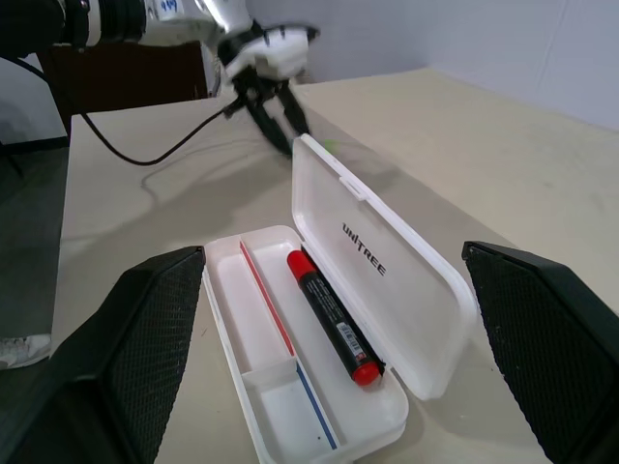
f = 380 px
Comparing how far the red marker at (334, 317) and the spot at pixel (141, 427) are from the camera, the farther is the red marker at (334, 317).
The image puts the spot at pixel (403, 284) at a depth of 218 mm.
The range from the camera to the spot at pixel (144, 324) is 65 mm.
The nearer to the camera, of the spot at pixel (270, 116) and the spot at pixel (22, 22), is the spot at pixel (22, 22).
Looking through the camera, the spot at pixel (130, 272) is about 75 mm away.
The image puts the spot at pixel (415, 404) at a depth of 225 mm.
